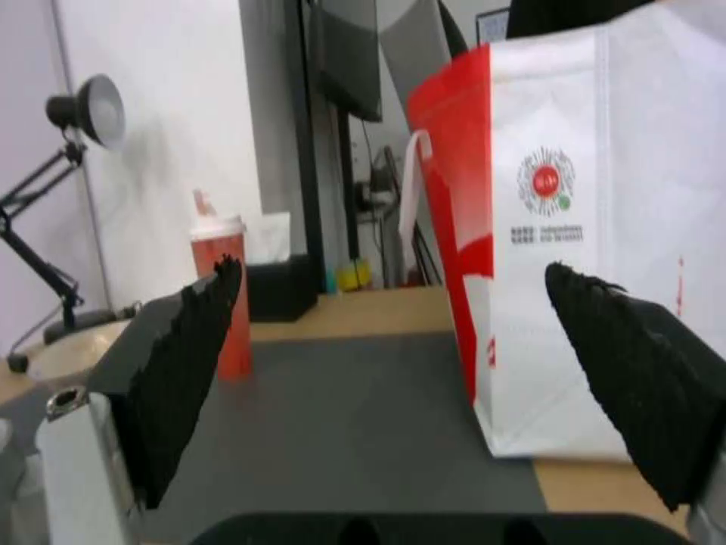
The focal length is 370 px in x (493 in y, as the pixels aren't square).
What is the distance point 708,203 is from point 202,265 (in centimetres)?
57.5

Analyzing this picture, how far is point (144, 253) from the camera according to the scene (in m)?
1.065

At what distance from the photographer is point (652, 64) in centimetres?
29.6

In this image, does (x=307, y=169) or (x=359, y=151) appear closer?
(x=307, y=169)

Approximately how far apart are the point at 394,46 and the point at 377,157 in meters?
1.084

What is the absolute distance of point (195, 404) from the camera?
0.091m

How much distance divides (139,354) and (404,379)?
1.516ft

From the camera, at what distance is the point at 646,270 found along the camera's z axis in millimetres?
302

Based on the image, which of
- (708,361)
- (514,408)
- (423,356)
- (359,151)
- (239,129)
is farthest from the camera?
(359,151)

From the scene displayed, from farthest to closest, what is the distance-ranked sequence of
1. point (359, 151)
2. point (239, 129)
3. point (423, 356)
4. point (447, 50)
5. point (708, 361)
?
1. point (359, 151)
2. point (447, 50)
3. point (239, 129)
4. point (423, 356)
5. point (708, 361)

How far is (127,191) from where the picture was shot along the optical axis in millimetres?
1047

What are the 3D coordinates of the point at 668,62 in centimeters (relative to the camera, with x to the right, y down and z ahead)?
(24.3, -12.6, 29.2)

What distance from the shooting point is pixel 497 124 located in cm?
33.6

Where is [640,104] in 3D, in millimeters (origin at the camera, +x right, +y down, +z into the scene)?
(228, -104, 300)

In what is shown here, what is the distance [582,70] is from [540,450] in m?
0.259

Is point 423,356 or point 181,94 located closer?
point 423,356

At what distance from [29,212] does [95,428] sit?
136.3 centimetres

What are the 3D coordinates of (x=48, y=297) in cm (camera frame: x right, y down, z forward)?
(-96.2, 5.7, 110.8)

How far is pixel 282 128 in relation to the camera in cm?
110.6

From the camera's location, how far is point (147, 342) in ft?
0.261

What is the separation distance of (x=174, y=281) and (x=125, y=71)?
1.472 ft

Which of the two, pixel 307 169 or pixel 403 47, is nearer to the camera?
pixel 307 169

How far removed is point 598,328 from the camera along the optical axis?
0.100 m
